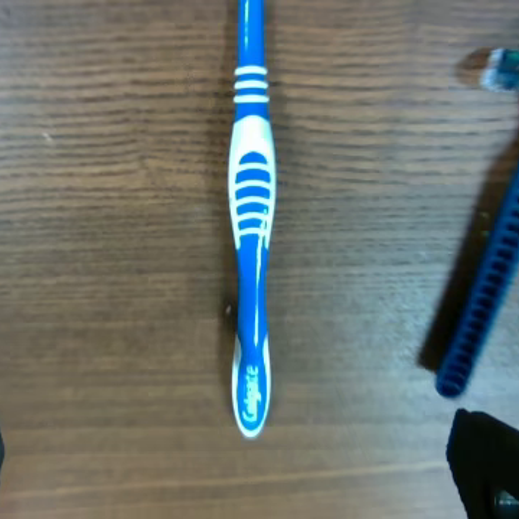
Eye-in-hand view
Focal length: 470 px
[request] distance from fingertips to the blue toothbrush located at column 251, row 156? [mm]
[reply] approx. 68 millimetres
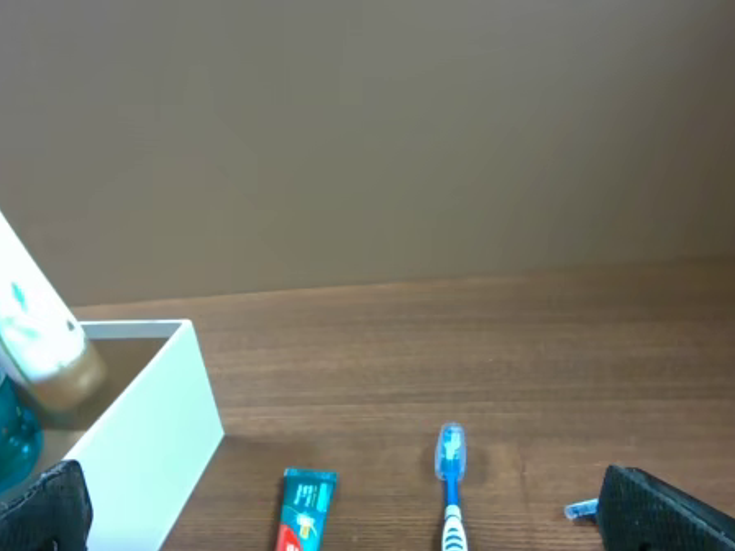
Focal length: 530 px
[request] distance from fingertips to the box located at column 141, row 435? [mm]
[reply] approx. 244 millimetres
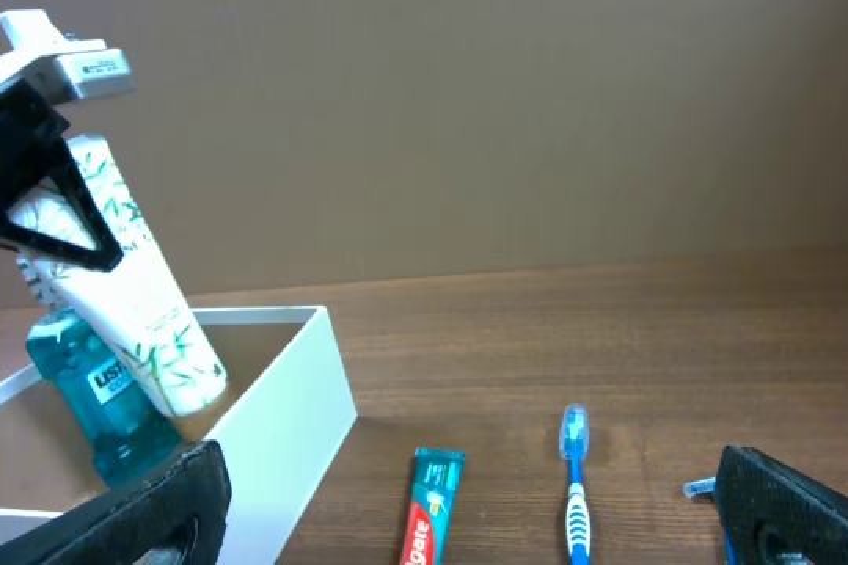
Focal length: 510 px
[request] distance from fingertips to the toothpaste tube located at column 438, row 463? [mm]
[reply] approx. 258 millimetres
